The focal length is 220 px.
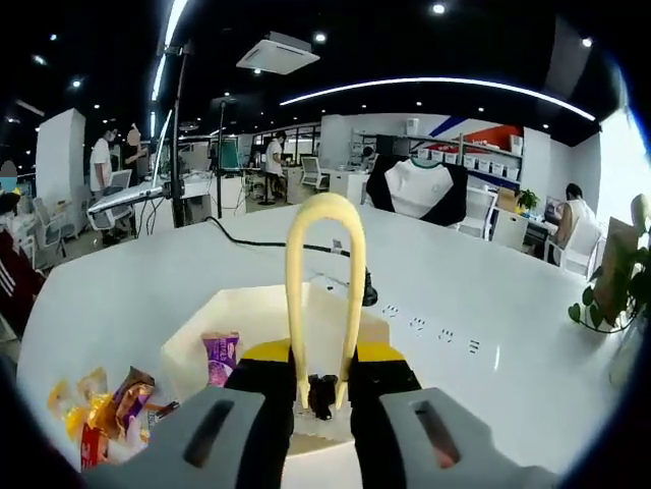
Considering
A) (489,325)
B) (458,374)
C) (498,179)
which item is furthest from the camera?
(498,179)

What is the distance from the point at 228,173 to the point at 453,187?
1.646 meters

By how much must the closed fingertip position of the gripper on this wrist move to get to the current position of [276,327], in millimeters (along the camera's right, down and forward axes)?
(-63, 40, 95)

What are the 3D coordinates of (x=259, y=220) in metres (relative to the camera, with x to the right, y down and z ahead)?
(-0.189, -0.067, 0.625)

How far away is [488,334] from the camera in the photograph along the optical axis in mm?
203

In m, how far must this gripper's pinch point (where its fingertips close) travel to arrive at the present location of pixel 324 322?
0.111

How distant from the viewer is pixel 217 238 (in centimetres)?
46.7

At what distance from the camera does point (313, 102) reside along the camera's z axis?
15.550ft

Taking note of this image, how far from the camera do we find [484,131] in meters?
3.146

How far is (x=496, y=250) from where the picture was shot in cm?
51.2

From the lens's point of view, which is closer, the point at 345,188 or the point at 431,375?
the point at 431,375

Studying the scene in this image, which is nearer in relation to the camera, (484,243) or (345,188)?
(484,243)

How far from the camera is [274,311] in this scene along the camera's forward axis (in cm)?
24.4

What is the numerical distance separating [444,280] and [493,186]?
4.368 metres

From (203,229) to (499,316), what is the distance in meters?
0.683

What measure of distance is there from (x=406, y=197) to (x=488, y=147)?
4.134m

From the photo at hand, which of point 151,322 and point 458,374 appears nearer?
point 458,374

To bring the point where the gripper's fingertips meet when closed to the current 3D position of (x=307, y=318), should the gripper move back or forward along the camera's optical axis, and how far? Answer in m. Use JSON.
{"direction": "forward", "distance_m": 0.113}

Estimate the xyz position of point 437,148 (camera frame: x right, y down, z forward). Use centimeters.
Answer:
(256.2, -209.7, 391.7)

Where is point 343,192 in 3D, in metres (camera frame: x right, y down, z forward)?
(0.321, -0.784, 3.243)

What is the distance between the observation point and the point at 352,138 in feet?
16.820

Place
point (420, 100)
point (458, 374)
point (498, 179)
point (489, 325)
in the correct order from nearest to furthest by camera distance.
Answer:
1. point (458, 374)
2. point (489, 325)
3. point (498, 179)
4. point (420, 100)

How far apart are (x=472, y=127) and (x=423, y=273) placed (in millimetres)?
5046

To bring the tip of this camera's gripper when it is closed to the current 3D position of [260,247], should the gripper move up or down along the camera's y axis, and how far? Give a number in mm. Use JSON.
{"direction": "up", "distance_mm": 46}

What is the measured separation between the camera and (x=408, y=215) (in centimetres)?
84.9

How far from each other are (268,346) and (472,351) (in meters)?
0.237

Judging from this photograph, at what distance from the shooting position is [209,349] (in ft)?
0.527
